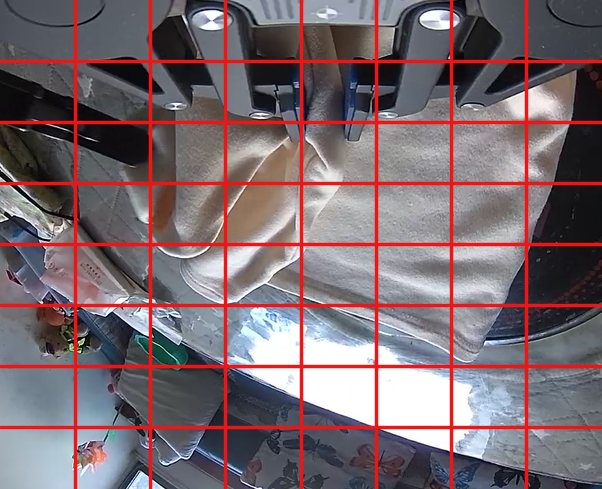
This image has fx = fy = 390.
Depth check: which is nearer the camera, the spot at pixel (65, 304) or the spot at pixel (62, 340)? spot at pixel (65, 304)
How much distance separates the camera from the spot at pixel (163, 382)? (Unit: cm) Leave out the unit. 176
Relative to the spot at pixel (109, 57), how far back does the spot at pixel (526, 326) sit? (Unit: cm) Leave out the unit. 14
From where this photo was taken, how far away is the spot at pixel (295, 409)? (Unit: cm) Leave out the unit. 158
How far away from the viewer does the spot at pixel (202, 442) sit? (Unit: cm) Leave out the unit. 171
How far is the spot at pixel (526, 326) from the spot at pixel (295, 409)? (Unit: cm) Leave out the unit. 154
